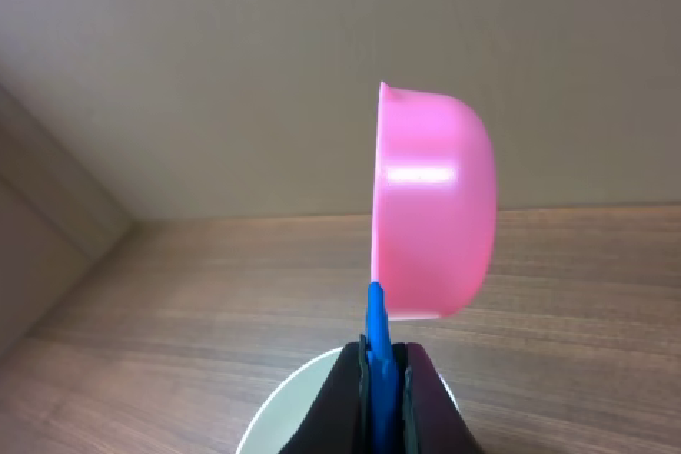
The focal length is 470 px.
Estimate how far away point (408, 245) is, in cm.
11.6
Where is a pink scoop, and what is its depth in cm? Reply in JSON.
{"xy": [434, 211], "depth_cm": 11.6}
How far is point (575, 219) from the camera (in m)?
0.489
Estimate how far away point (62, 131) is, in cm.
80.9
